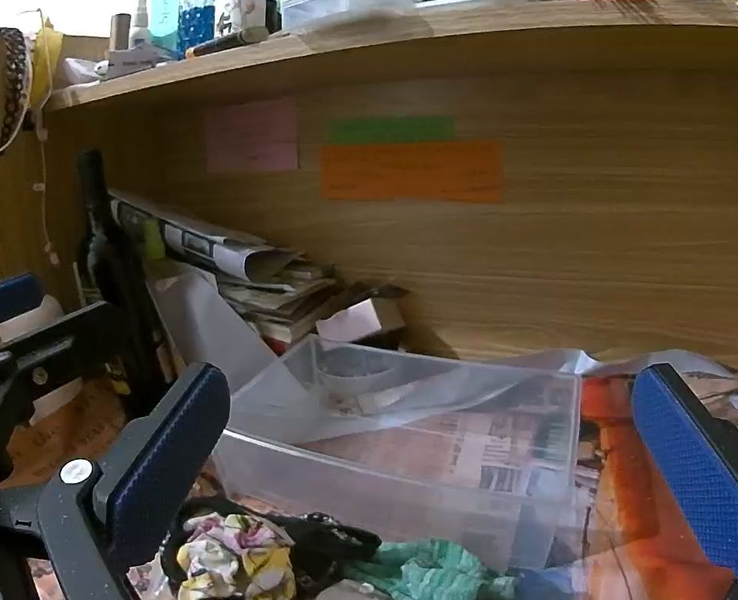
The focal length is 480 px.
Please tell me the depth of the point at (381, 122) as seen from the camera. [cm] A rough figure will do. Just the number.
48

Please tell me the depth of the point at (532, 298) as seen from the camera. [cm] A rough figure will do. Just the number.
47

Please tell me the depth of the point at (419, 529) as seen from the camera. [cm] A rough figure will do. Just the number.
29

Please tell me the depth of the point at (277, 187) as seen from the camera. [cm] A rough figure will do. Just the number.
56

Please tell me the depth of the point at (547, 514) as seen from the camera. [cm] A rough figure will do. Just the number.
24

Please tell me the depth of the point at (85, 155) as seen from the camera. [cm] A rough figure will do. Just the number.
39

